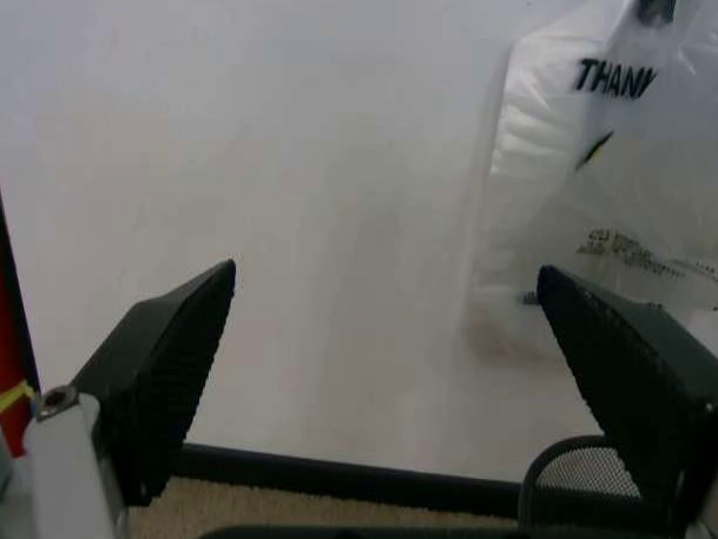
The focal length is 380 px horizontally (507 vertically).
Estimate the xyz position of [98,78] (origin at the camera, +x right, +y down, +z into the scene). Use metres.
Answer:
(-0.317, -0.174, 0.460)

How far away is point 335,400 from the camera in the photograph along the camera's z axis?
0.569m

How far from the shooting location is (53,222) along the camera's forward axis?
510mm

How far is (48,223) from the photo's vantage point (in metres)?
0.511

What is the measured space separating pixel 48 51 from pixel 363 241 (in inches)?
16.42

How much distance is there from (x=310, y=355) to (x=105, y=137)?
0.340 meters

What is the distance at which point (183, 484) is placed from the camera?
0.603 meters

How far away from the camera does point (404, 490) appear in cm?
60.4

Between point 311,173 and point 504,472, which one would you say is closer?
point 311,173

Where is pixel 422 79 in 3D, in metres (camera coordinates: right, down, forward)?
(0.074, -0.166, 0.450)

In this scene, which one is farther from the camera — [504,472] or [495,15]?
[504,472]

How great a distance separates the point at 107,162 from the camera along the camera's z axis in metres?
0.486

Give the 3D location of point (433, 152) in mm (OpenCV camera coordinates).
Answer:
(91, -107, 471)

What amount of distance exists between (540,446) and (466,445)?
0.111 metres

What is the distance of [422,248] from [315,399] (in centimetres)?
23.2

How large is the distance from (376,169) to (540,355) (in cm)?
29.3

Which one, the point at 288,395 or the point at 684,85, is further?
the point at 288,395

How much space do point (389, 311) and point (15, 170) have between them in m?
0.513

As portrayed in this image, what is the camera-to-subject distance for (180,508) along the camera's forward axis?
570 millimetres

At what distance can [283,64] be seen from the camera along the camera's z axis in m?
0.450

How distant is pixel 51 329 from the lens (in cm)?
55.4
